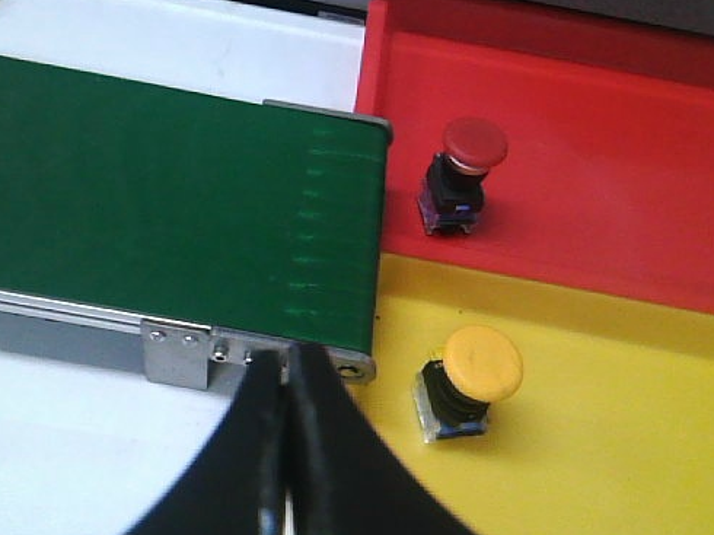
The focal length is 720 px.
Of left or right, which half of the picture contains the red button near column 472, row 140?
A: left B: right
B
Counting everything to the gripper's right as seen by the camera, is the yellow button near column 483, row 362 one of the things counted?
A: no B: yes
B
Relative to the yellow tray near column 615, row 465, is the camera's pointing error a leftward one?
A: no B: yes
B
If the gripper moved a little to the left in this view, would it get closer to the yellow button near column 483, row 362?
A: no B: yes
A
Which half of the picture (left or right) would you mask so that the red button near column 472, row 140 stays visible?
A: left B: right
A
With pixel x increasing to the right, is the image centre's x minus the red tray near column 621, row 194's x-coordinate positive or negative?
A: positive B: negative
B
